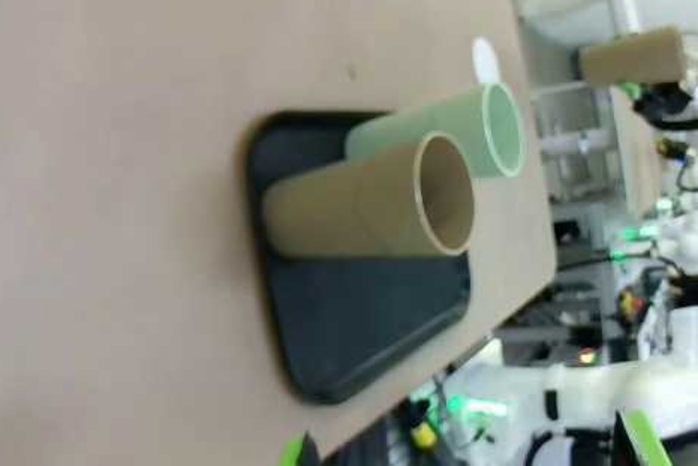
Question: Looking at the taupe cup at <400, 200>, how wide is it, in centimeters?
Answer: Something like 7cm.

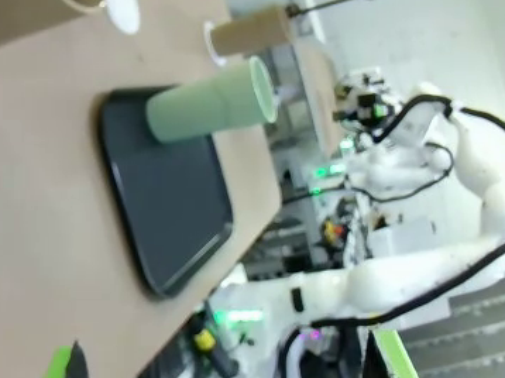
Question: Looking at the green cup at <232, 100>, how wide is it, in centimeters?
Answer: Something like 7cm.

